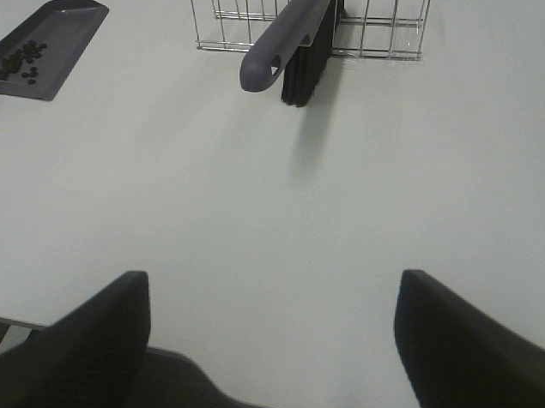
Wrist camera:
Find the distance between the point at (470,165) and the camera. ~17.1 inches.
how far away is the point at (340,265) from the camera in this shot ~14.8 inches.
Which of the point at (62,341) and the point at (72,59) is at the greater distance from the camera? The point at (72,59).
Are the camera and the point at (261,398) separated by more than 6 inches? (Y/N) Y.
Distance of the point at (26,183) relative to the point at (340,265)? ~13.2 inches.
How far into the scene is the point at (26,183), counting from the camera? ~17.9 inches.
